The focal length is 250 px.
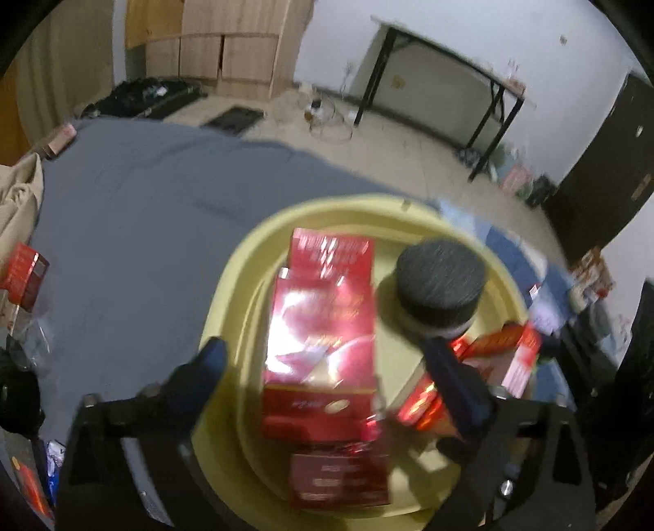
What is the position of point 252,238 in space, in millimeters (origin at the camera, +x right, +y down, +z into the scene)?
(-46, -21, 160)

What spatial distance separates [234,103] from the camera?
1.210 meters

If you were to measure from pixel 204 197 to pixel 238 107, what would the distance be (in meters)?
1.275

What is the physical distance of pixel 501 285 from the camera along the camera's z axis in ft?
0.620

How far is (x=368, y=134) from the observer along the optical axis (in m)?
1.319

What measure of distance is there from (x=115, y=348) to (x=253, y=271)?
121 mm

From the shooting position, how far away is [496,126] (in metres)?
1.348

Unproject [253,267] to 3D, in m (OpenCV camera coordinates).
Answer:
(-0.044, -0.002, 0.157)

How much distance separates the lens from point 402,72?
1271 mm

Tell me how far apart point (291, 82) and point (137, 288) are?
1907 millimetres

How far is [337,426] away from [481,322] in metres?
0.171

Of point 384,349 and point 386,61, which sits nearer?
point 384,349

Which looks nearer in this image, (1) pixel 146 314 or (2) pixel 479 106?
(1) pixel 146 314

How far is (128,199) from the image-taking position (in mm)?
184

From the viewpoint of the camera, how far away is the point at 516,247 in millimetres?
282

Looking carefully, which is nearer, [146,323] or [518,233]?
[146,323]

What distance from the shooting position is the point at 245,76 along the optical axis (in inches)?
45.05

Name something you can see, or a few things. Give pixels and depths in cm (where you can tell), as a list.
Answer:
- grey cover (143,213): 18.3 cm
- yellow basin (254,245): 15.8 cm
- black-legged table (451,52)
- glossy red box (323,347)
